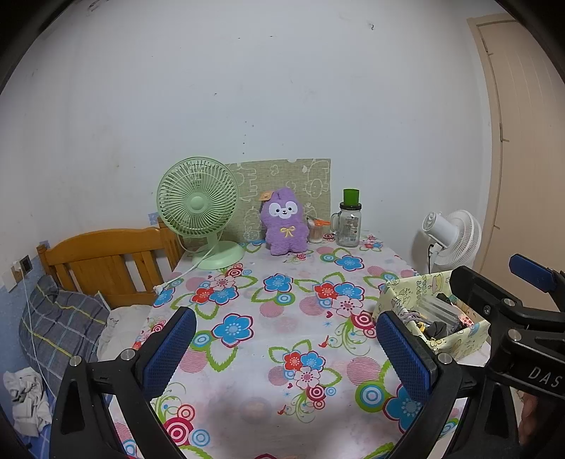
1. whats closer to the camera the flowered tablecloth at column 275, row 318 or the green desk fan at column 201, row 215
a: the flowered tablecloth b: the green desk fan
a: the flowered tablecloth
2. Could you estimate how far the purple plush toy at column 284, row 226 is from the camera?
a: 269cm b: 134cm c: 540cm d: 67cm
d: 67cm
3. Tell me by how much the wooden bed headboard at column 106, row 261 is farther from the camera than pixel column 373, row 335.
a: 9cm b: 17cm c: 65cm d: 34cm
d: 34cm
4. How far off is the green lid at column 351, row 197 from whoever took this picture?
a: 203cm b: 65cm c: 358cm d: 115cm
b: 65cm
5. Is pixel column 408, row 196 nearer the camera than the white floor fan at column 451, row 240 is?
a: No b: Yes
a: No
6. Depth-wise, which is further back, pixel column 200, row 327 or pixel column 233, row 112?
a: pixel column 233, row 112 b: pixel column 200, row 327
a: pixel column 233, row 112
